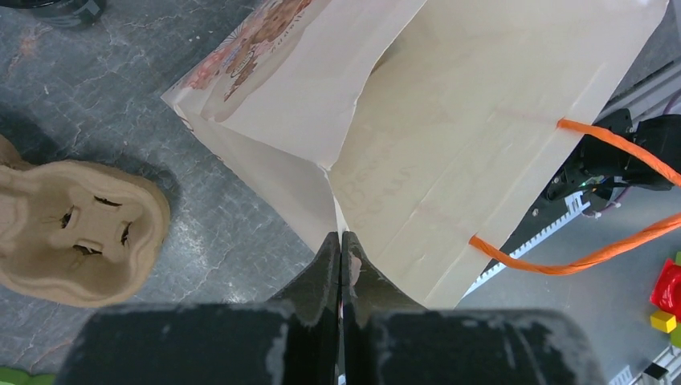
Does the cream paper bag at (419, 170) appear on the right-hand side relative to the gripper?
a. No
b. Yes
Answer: b
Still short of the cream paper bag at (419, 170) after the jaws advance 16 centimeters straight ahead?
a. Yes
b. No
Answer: b
